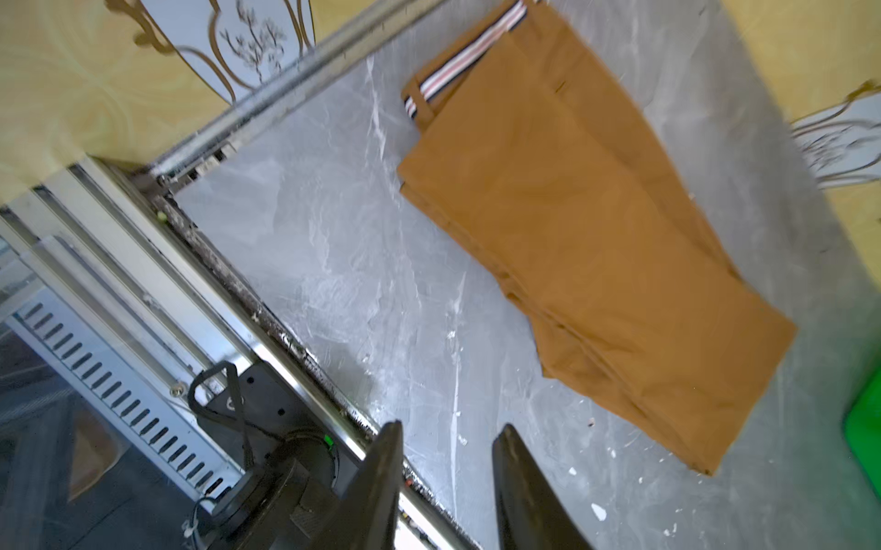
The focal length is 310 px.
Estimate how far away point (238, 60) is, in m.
0.299
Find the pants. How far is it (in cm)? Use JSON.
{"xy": [595, 229], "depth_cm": 36.6}
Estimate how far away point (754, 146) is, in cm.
44.9
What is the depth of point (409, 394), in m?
0.329
